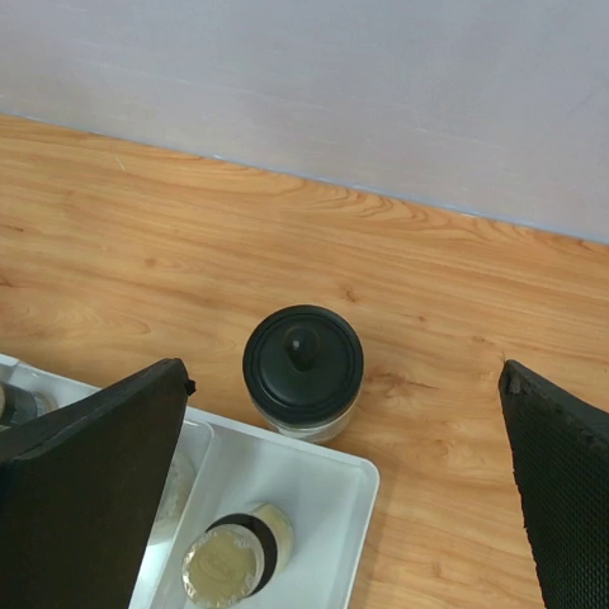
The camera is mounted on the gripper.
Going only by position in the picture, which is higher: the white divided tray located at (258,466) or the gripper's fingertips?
In the picture, the gripper's fingertips appear higher than the white divided tray located at (258,466).
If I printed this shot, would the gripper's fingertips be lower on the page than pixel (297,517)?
No.
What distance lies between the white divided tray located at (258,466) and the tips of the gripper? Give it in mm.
The gap is 238 millimeters.
